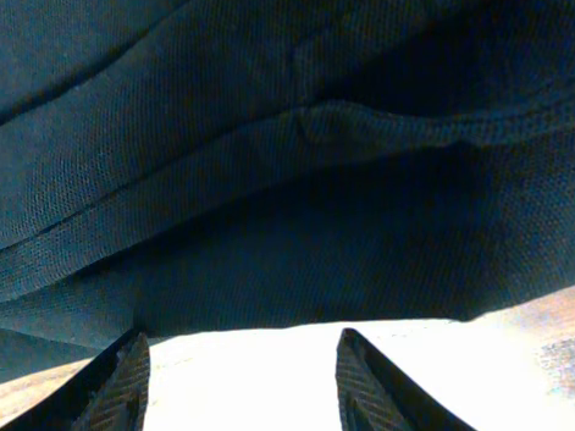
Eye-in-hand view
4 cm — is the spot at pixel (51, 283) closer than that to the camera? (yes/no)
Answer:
no
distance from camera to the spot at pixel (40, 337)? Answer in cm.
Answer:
11.6 cm
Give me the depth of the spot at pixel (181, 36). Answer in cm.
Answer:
8.5 cm
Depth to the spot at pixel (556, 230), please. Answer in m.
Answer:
0.082 m
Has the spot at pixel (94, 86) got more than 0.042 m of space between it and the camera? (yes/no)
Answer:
yes
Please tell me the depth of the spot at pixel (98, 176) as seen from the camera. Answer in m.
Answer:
0.090 m
